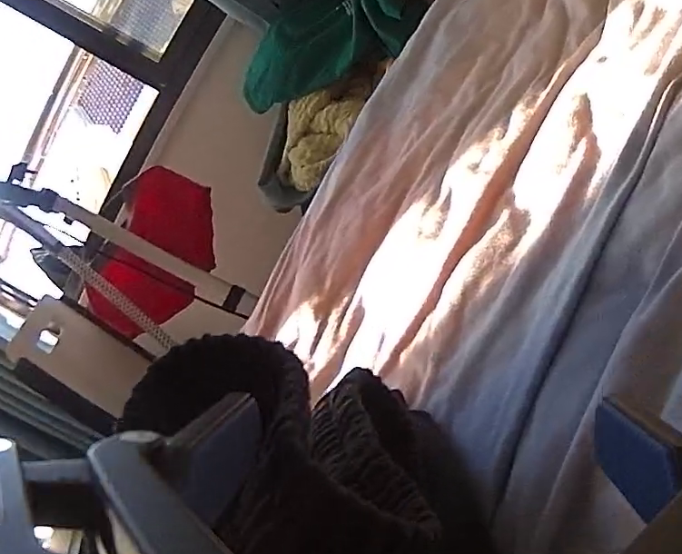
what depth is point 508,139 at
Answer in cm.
About 42.5 centimetres.
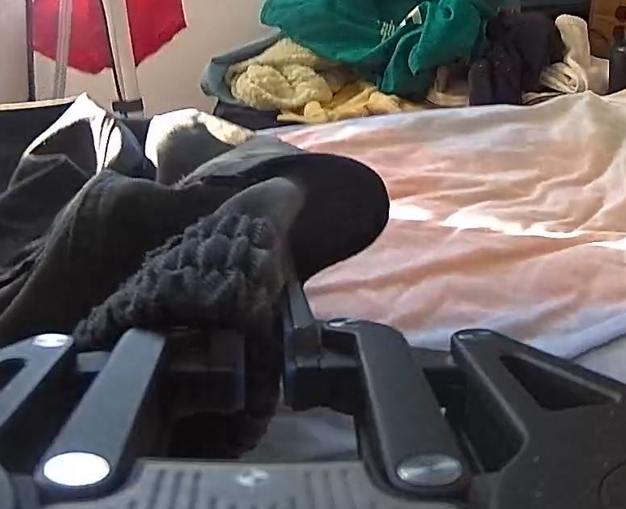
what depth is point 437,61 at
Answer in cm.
About 132.1 centimetres.
